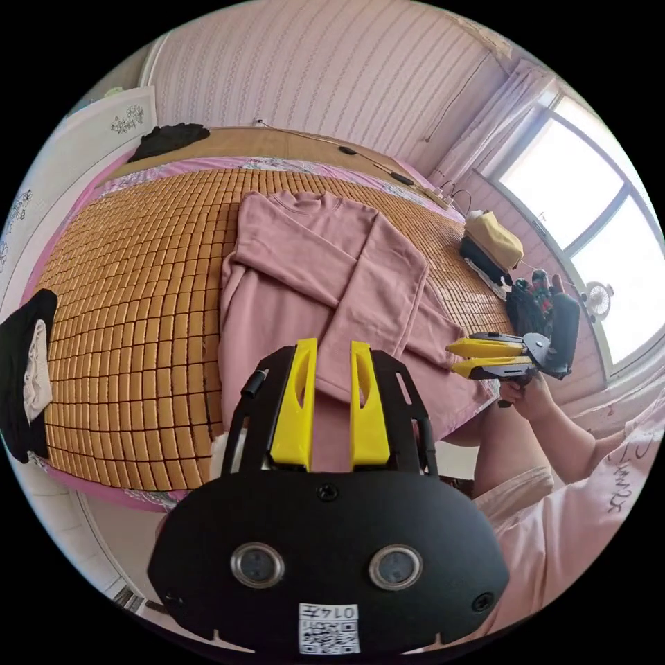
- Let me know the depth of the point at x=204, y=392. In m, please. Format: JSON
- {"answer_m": 0.193}
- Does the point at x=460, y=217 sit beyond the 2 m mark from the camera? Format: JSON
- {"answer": false}
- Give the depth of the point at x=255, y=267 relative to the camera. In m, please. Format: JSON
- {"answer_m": 0.264}
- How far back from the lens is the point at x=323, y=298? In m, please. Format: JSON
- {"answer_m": 0.288}
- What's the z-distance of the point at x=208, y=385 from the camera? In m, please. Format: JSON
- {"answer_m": 0.198}
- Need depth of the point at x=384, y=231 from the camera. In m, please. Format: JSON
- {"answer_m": 0.433}
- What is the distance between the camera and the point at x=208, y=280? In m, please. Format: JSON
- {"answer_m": 0.251}
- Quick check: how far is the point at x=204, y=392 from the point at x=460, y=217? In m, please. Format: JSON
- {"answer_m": 1.421}
